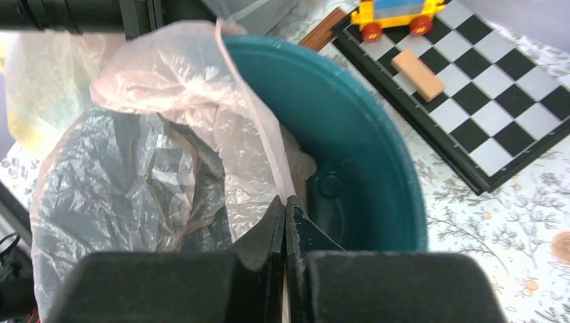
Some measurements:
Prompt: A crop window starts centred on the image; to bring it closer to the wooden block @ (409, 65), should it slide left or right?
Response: Right.

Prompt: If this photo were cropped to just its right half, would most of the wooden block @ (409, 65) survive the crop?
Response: Yes.

